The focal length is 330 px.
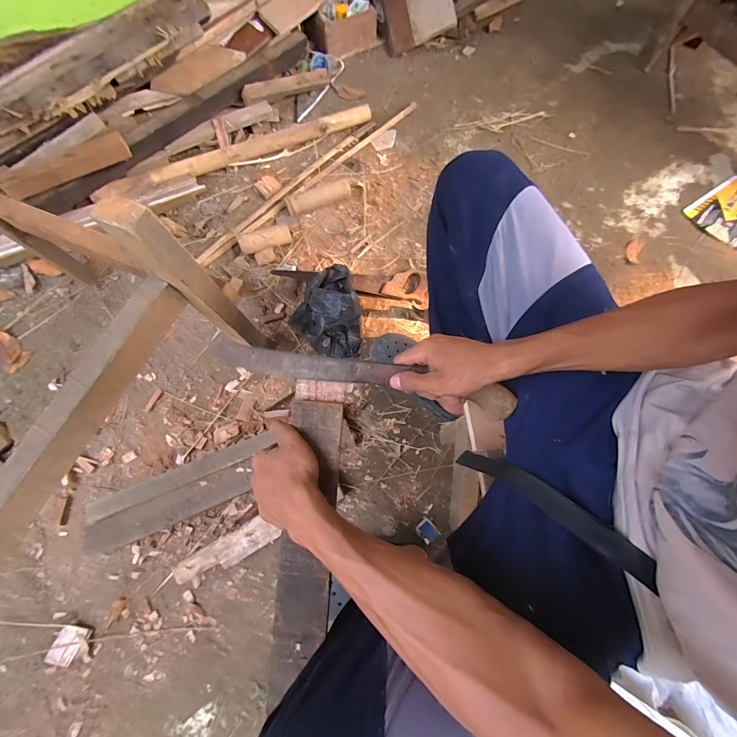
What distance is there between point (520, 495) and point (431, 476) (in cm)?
41.1

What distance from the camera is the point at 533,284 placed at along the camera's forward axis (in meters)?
0.41

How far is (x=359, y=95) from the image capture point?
1.08 m

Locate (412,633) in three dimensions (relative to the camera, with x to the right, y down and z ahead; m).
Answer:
(0.032, 0.196, 0.248)

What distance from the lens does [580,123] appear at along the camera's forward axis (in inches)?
44.07

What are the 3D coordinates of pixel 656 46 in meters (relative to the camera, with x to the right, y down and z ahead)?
(1.033, -1.154, 1.198)

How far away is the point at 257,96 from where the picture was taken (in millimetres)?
1000

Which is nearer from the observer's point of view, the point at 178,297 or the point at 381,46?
the point at 178,297

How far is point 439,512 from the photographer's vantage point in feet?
2.40

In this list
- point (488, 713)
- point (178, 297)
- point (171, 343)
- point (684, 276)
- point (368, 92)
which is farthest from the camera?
point (368, 92)

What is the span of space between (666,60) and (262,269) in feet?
5.47

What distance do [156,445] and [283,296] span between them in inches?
18.26

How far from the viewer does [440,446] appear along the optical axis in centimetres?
77.0

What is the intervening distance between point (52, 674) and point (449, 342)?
93.4 cm

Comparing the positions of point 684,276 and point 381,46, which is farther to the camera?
point 381,46

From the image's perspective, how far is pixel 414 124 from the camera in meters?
1.07

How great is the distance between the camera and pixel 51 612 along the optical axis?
657mm

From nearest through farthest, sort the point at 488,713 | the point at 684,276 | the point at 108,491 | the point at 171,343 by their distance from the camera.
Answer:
1. the point at 488,713
2. the point at 108,491
3. the point at 171,343
4. the point at 684,276

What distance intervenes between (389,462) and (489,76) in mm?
1354

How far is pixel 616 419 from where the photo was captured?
37.2 cm

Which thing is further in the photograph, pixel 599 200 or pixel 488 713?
pixel 599 200

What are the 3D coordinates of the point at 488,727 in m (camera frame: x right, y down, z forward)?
(0.076, 0.226, 0.210)

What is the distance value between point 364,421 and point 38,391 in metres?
0.77
